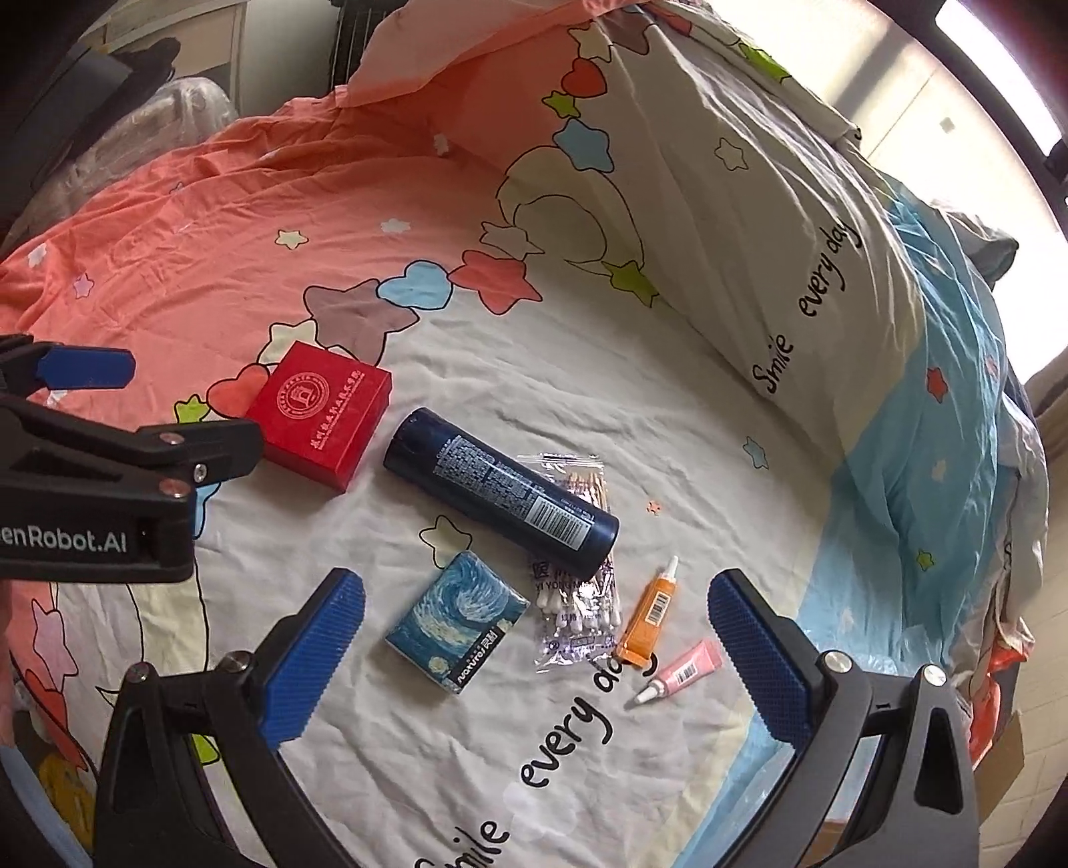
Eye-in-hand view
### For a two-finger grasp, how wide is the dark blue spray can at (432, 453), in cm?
Probably around 3.7 centimeters.

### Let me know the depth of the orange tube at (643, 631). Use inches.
About 9.1 inches from the camera.

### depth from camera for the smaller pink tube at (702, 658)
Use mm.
Around 239 millimeters.

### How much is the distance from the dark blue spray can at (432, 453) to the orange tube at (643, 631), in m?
~0.164 meters

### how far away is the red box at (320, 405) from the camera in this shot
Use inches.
I'd estimate 7.9 inches.

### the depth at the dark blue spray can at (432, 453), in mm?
About 216 millimeters from the camera.

